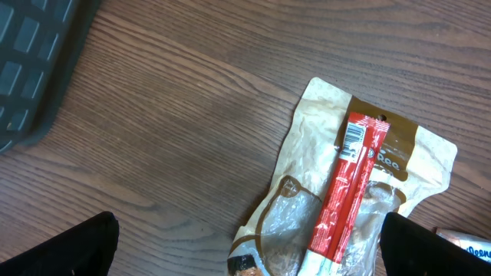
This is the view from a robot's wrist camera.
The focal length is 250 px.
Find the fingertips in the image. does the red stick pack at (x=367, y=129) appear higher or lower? higher
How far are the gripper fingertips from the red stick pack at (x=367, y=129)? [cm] 16.4 cm
